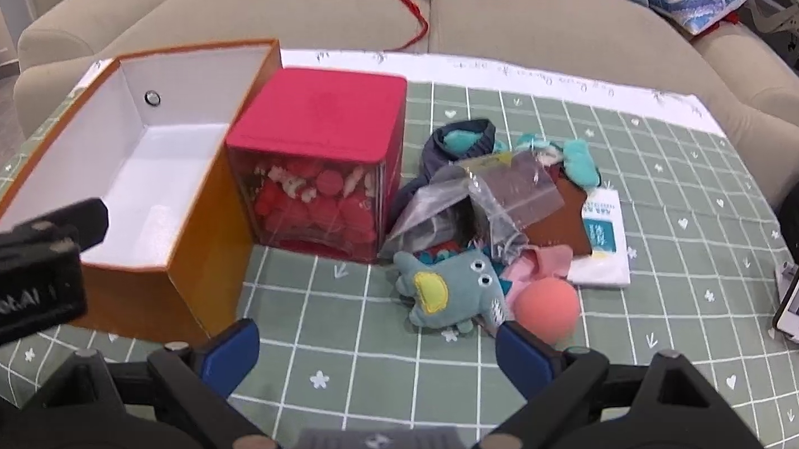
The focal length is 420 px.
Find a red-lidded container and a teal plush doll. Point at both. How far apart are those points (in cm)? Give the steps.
Red-lidded container: pixel (315, 146), depth ≈ 28.2 cm
Teal plush doll: pixel (461, 288), depth ≈ 30.6 cm
Gap across the image ≈ 14.5 cm
Depth gap = 30.6 - 28.2 = 2.4 cm
Distance = √(gap across the image² + depth gap²) = √(14.5² + 2.4²) = 14.7 cm
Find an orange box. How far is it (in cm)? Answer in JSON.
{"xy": [138, 141], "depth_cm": 47.2}
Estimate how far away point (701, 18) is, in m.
0.758
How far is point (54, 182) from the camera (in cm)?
32.4
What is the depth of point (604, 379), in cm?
8.1
